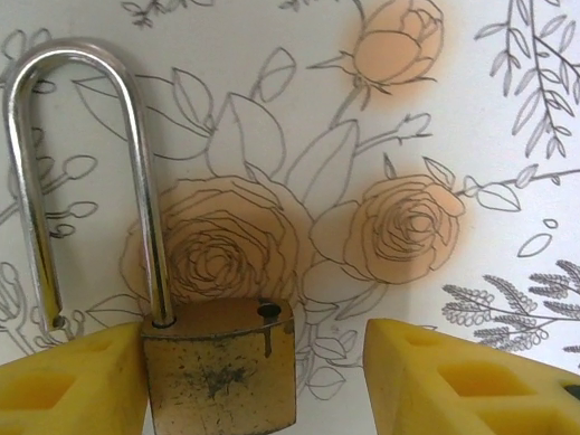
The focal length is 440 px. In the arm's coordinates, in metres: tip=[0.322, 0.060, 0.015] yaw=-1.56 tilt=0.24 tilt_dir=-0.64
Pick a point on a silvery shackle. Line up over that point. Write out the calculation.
Silvery shackle: pixel (77, 59)
Spot straight below the gripper: (259, 342)
Error right in the picture ≈ -0.031 m
Error up in the picture ≈ 0.059 m
Picture right, in the arm's axes = (cos(yaw), sin(yaw)) = (cos(-1.56), sin(-1.56)) = (0.011, -1.000)
Picture up, in the arm's axes = (-sin(yaw), cos(yaw)) = (1.000, 0.011)
Move = error right * picture right + error up * picture up = -0.031 * (0.011, -1.000) + 0.059 * (1.000, 0.011) = (0.059, 0.032) m
New position = tip + move = (0.322, 0.060) + (0.059, 0.032) = (0.381, 0.092) m
Length of the move = sqrt(0.059^2 + 0.032^2) = 0.067 m
Already lined up (within 0.02 m)? 0.067 >= 0.02, so no
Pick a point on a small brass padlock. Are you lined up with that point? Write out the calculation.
Small brass padlock: pixel (220, 374)
Spot straight below the gripper: (259, 342)
Error right in the picture ≈ -0.009 m
Error up in the picture ≈ -0.001 m
Picture right, in the arm's axes = (cos(yaw), sin(yaw)) = (cos(-1.56), sin(-1.56)) = (0.011, -1.000)
Picture up, in the arm's axes = (-sin(yaw), cos(yaw)) = (1.000, 0.011)
Move = error right * picture right + error up * picture up = -0.009 * (0.011, -1.000) + (-0.001) * (1.000, 0.011) = (-0.001, 0.009) m
New position = tip + move = (0.322, 0.060) + (-0.001, 0.009) = (0.321, 0.069) m
Length of the move = sqrt((-0.001)^2 + 0.009^2) = 0.009 m
Lined up (within 0.02 m)? 0.009 < 0.02, so yes
